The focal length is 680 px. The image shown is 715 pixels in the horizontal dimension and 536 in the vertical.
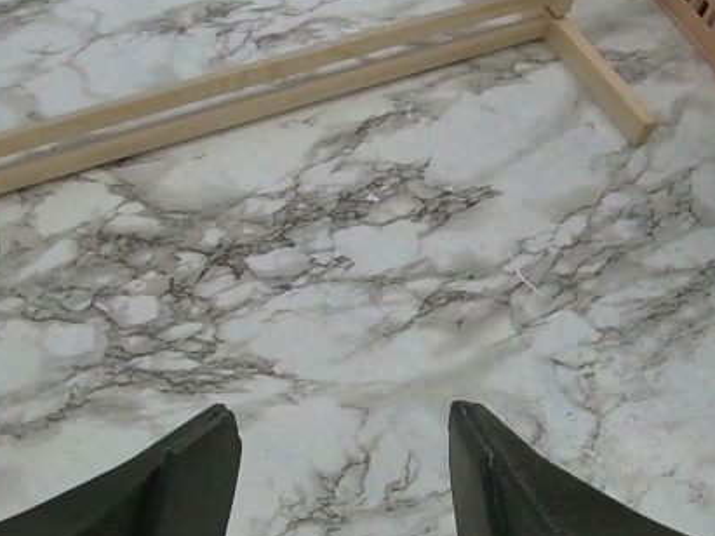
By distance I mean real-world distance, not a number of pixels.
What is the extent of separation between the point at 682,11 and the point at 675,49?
0.127 ft

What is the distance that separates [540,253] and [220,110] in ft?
0.809

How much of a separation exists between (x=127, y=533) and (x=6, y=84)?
54.1cm

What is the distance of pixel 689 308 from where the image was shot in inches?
17.22

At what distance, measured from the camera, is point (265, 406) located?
39.0 cm

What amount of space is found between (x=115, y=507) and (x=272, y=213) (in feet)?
1.288

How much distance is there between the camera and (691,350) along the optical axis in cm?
42.0

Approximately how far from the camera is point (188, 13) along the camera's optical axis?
589 mm

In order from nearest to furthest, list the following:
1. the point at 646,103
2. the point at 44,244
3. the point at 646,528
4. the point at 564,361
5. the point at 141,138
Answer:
the point at 646,528, the point at 564,361, the point at 44,244, the point at 141,138, the point at 646,103

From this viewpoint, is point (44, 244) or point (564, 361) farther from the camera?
point (44, 244)

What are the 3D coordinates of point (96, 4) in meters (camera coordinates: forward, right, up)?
(0.592, -0.217, 0.218)

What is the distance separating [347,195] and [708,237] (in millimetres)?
255

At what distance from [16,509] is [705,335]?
41.9 cm

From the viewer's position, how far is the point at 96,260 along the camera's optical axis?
0.445 meters

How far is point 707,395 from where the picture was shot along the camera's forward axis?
402mm

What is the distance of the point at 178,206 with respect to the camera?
18.59 inches

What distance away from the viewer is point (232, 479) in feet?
0.447

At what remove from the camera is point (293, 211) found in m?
0.472

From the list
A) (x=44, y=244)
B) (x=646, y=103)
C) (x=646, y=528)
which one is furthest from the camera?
(x=646, y=103)

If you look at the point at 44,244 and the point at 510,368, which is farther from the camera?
the point at 44,244

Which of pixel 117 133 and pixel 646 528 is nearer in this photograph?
pixel 646 528

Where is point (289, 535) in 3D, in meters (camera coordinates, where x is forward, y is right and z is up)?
(0.349, -0.036, -0.141)

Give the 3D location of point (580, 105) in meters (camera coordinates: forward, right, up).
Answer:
(0.543, 0.175, 0.127)
